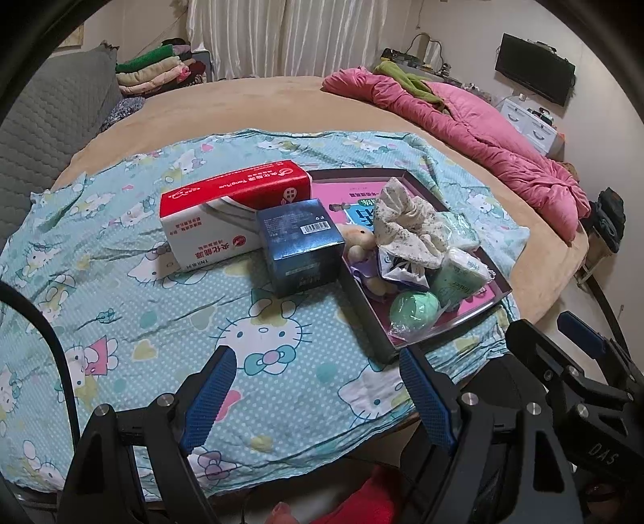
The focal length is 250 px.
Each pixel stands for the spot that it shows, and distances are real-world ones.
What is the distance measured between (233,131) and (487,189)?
67.2 cm

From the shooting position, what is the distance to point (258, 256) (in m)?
0.299

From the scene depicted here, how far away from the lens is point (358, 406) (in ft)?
0.688

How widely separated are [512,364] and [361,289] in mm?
239

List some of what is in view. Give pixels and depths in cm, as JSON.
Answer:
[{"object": "shallow dark tray", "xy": [360, 296], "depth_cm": 24.3}, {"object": "small plush toy", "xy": [360, 240], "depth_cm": 27.3}, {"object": "dark blue box", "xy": [300, 246], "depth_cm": 23.1}, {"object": "red-and-white tissue box", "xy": [230, 214], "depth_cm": 24.7}, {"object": "crumpled cream cloth", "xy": [407, 226], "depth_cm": 25.1}, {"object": "blue cartoon-print cloth", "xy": [133, 323], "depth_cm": 21.6}]

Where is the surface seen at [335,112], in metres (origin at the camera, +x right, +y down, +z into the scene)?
(0.056, -0.594, 0.721)

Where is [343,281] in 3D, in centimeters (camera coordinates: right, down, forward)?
(2.7, -0.1, 27.9)

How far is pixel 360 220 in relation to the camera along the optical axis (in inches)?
13.85

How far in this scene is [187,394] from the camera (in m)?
0.075

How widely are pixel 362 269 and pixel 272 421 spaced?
0.173 meters

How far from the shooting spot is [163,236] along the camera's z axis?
30.3 cm

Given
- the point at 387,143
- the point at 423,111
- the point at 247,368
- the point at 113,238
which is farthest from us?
the point at 423,111

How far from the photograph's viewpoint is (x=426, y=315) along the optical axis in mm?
217

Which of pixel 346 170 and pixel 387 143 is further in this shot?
pixel 387 143

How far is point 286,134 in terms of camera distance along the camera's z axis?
0.537 meters

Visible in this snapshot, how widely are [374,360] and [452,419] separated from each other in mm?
173

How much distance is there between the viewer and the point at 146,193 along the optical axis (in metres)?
0.364

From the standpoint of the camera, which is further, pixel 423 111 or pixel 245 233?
pixel 423 111
